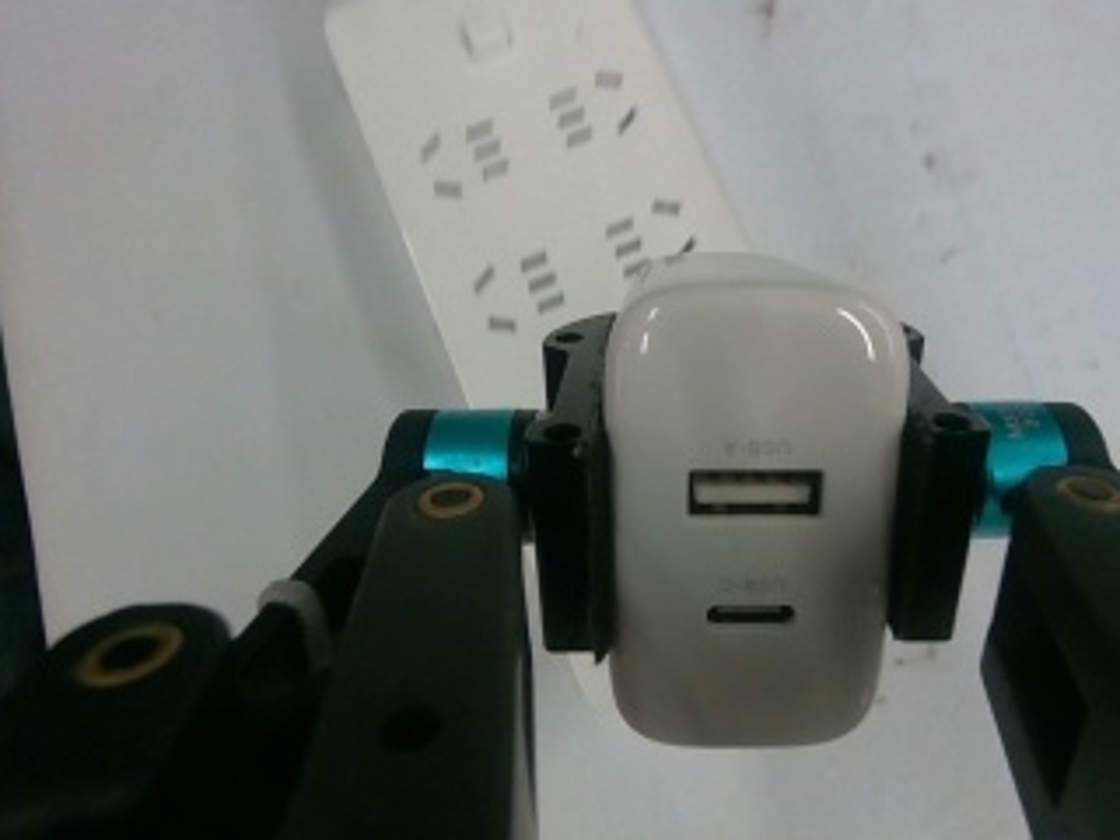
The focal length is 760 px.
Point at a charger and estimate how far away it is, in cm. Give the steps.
Position in the image: (761, 362)
Endpoints: (614, 500), (890, 500)
Size in the image = 890 - 614 = 276 px
Real size ≈ 3.3 cm
Depth = focal length · real size / size in the image = 760 · 3.3 / 276 = 9.1 cm
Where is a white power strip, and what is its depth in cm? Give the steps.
Position in the image: (544, 169)
Endpoints: (400, 220), (680, 110)
Size in the image = √((680 - 400)² + (220 - 110)²) = 301 px
Real size ≈ 8.4 cm
Depth = focal length · real size / size in the image = 760 · 8.4 / 301 = 21.2 cm
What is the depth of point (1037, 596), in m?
0.070
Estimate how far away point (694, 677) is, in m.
0.095
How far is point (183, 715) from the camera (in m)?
0.050
